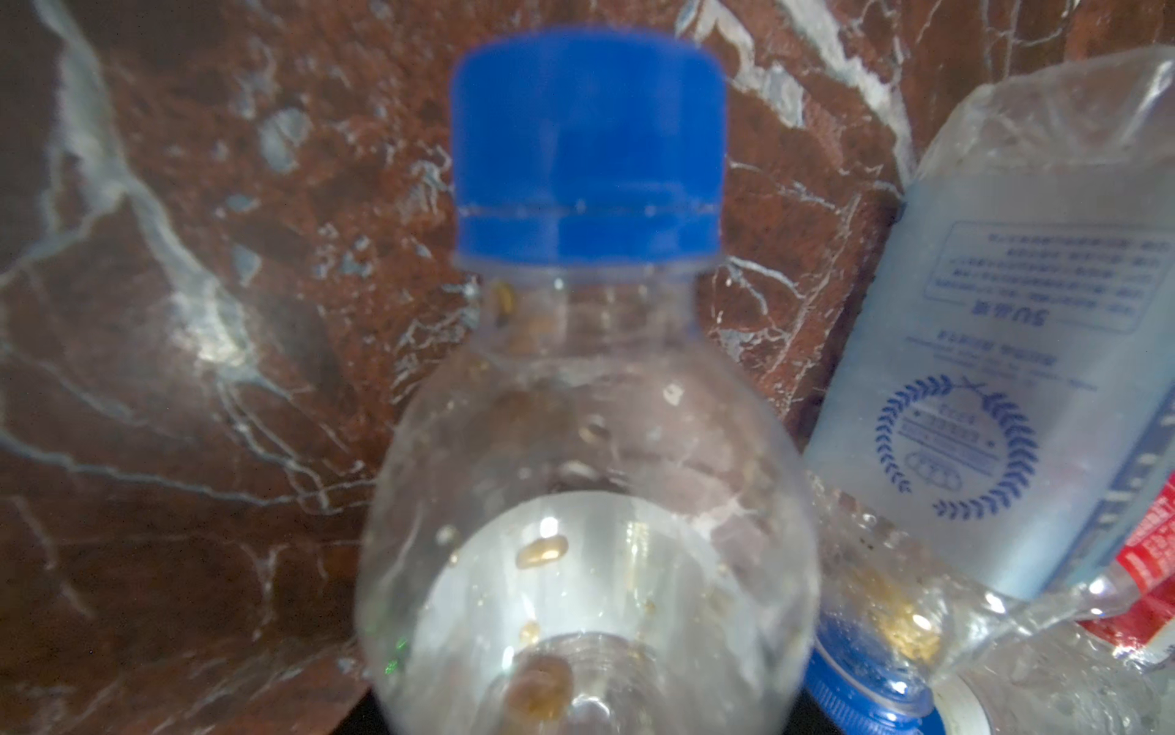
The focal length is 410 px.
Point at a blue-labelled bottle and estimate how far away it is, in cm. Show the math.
Location: (989, 455)
Endpoints: (989, 85), (989, 642)
Apparent size = 642 - 85 = 557 px
True size ≈ 11.6 cm
Distance = focal length × true size / apparent size = 410 × 11.6 / 557 = 8.5 cm
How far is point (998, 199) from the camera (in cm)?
8.8
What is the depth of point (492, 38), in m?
0.068
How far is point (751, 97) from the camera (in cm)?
8.8
